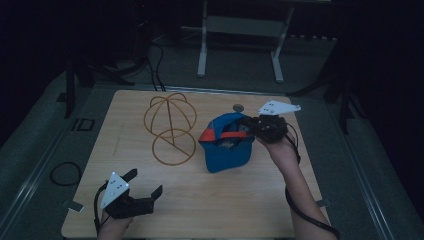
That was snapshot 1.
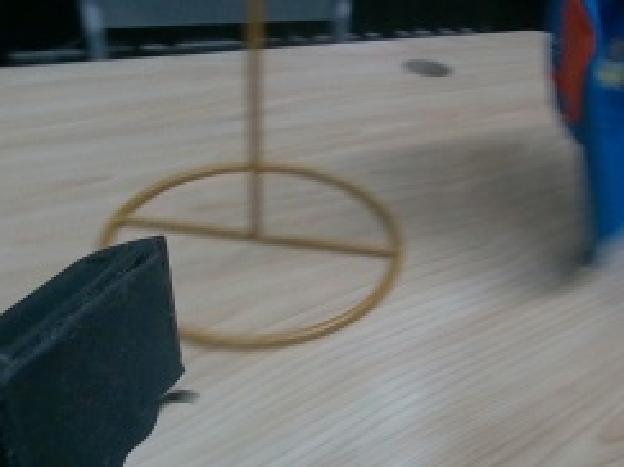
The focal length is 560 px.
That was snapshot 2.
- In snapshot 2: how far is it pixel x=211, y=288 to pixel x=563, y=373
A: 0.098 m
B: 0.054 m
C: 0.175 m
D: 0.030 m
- C
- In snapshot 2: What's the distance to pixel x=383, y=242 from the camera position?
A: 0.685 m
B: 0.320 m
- B
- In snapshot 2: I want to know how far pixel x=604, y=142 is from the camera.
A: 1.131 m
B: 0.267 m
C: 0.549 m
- B
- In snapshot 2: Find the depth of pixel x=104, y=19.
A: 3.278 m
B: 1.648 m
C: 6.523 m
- B
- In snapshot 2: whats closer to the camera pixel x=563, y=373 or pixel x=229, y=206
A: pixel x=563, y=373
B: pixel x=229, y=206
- A
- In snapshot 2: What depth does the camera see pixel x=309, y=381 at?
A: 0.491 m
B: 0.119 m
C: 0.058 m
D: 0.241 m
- D
